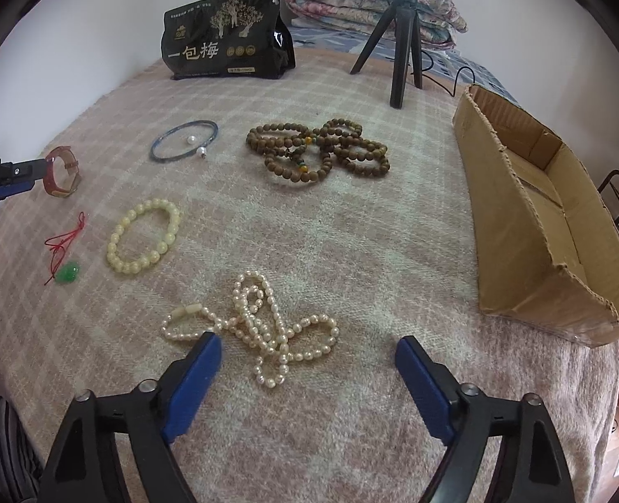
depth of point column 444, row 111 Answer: 11.0 in
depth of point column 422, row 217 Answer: 6.4 in
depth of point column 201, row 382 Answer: 3.2 in
